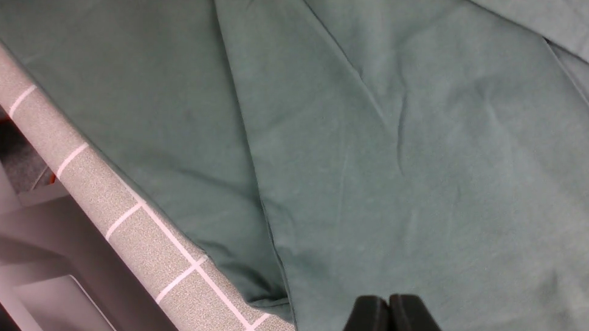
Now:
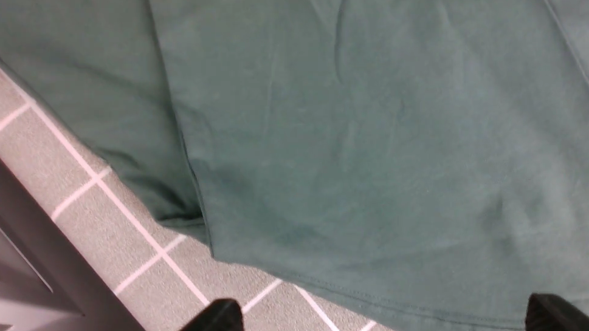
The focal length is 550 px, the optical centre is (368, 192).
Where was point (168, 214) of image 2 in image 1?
[256, 296]
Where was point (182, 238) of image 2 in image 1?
[267, 316]
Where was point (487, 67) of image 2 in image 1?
[534, 157]
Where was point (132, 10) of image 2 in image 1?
[227, 122]
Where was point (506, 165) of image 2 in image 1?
[557, 244]
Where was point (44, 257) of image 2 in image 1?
out of view
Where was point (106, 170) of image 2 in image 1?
[204, 258]
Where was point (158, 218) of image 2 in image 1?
[248, 299]
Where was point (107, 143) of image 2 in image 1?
[205, 236]
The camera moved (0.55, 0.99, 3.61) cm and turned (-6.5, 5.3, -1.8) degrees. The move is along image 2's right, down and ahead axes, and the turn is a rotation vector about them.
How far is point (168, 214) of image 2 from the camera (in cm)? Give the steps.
Same point in image 1: (256, 296)
Lens distortion: small
With the camera's turn undone = (256, 296) rotated by (6.5, -5.3, 1.8) degrees = (202, 230)
Disparity in x = 202 - 168 = 34 px
Pixels from centre = 202 - 368 = -166 px
Depth = (focal length * move right - pixels from centre * move ahead) / disparity = (550 * 0.55 - (-166) * 3.61) / 34 = (302.5 - (-599.26)) / 34 = 901.76 / 34 = 26.5 cm
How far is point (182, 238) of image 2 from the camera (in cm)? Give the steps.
Same point in image 1: (267, 316)
Lens distortion: small
With the camera's turn undone = (267, 316) rotated by (6.5, -5.3, 1.8) degrees = (213, 250)
Disparity in x = 213 - 182 = 31 px
Pixels from centre = 213 - 368 = -155 px
Depth = (focal length * move right - pixels from centre * move ahead) / disparity = (550 * 0.55 - (-155) * 3.61) / 31 = (302.5 - (-559.55)) / 31 = 862.05 / 31 = 27.8 cm
